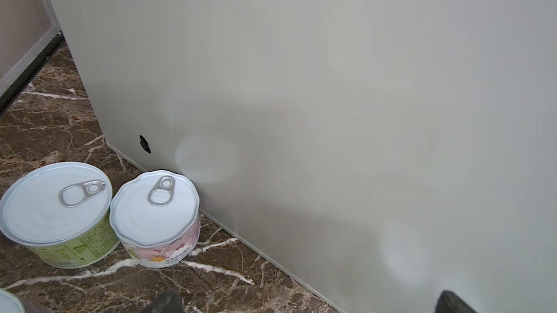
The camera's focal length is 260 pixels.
Operator: In the left-right direction, how far is the green can near x=55, y=208 from the fingers?
Robot: 0.215 m to the left
Operator: What forward advance puts the fingertips level with the pink can near x=155, y=216?
Robot: 0.134 m
Operator: left or right of the jaws: the pink can near x=155, y=216
Robot: left
Operator: How far ahead of your fingertips is the green can near x=55, y=208, counting only the way the gripper faces?
Robot: 0.120 m
